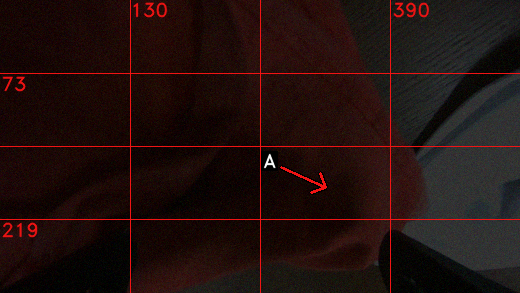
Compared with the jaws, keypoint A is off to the right.
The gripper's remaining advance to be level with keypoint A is 4.8 centimeters.
